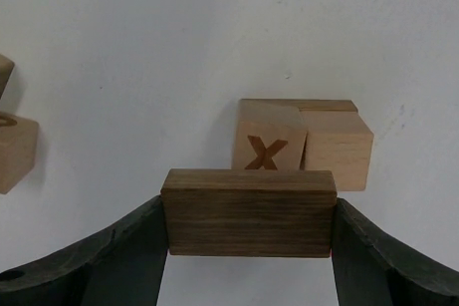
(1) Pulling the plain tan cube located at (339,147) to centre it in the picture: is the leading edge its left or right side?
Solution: left
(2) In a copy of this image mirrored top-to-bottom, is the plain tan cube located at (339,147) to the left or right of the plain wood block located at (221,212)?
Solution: right
